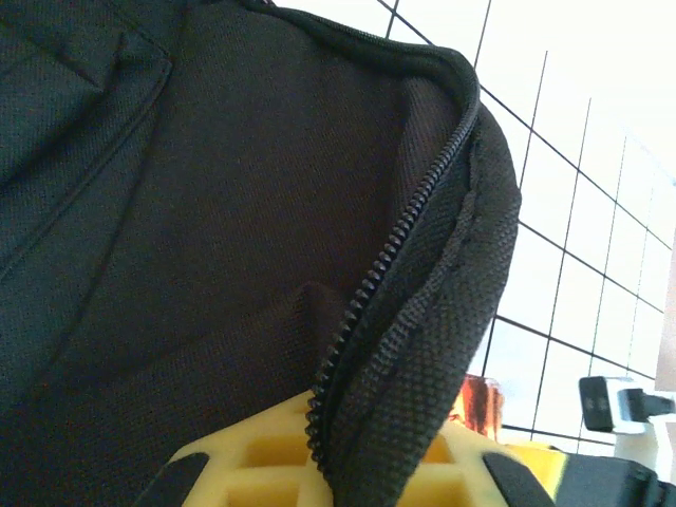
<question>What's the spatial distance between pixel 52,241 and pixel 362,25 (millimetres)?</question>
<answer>260 millimetres.</answer>
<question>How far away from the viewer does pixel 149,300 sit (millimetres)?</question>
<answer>183 millimetres.</answer>
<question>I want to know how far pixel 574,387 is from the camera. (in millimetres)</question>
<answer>482 millimetres.</answer>
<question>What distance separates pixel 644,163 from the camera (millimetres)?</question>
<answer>588 millimetres.</answer>
